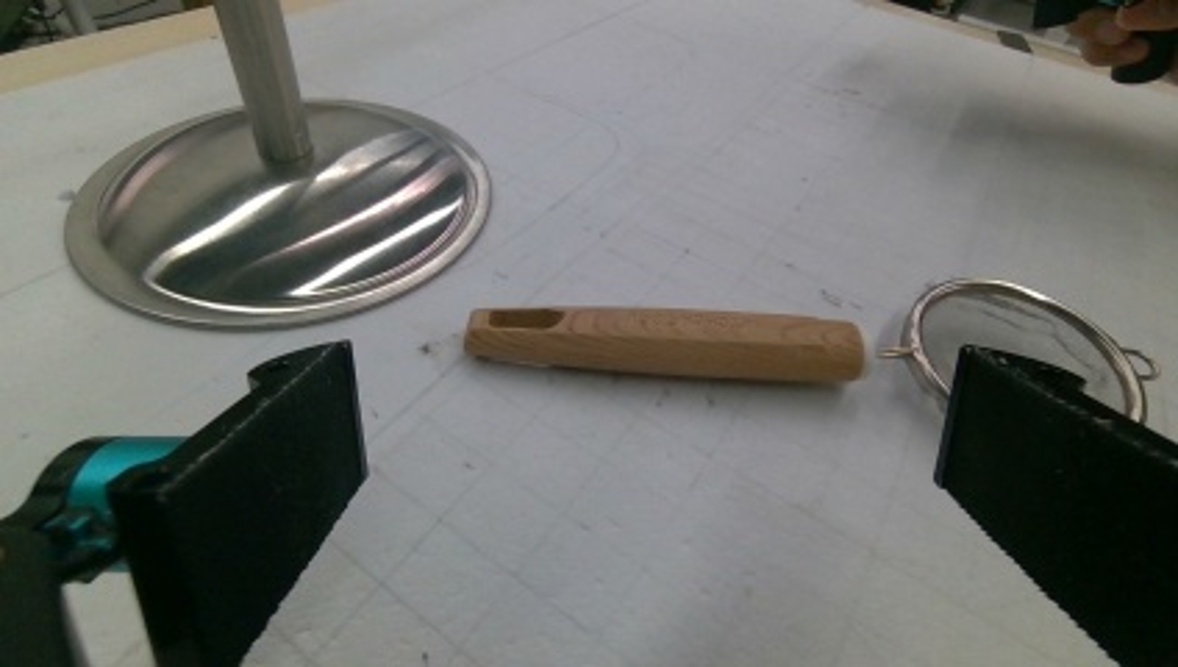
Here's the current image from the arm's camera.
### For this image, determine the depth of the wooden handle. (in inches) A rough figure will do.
7 inches

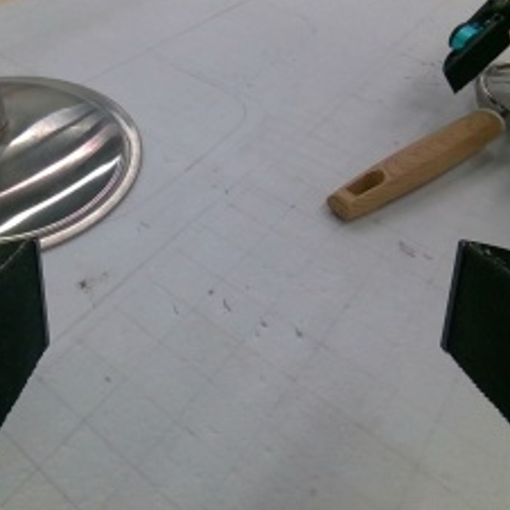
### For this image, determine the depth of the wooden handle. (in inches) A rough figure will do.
10 inches

